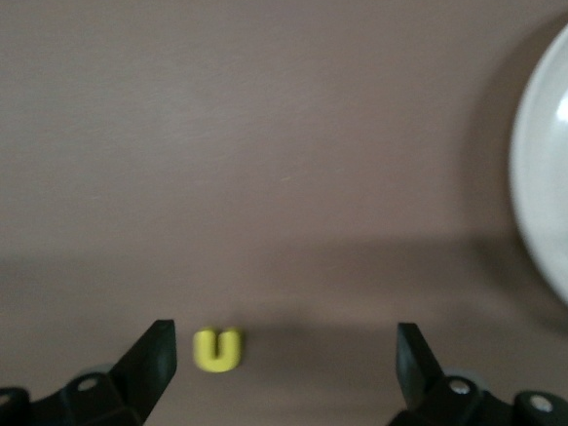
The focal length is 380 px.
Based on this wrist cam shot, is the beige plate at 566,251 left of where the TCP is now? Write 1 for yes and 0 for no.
0

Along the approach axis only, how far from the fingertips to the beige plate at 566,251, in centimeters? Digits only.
4.1

